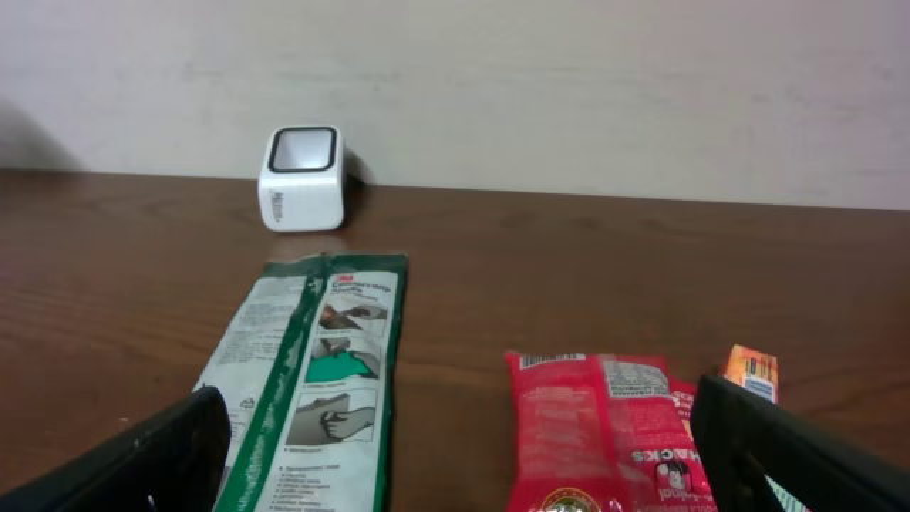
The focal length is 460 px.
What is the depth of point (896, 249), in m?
0.486
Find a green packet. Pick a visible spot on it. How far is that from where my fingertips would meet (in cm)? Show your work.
Where the fingertips would meet: pixel (449, 423), depth: about 9.5 cm
Green packet: pixel (302, 363), depth: about 32.0 cm
Ahead = object depth - fingertip depth = 32.0 - 9.5 = 22.5 cm
Right of the fingertips: about -10.3 cm
Down from the fingertips: about 4.1 cm
Distance = sqrt(ahead^2 + right^2 + down^2) = sqrt(22.5^2 + (-10.3)^2 + 4.1^2) = 25.1 cm
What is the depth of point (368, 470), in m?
0.253
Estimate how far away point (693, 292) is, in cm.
41.9
